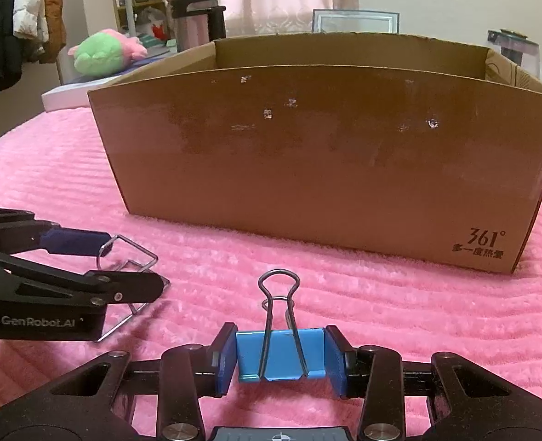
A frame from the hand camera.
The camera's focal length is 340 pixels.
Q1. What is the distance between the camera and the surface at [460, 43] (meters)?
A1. approx. 0.291 m

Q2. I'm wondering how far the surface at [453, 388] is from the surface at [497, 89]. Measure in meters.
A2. approx. 0.149 m

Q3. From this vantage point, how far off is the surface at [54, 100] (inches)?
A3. approx. 30.6 in

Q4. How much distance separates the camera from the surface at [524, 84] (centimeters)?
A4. approx. 17.9 cm

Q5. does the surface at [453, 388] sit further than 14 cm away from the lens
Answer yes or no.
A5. no

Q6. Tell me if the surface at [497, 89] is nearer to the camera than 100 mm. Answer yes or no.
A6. no

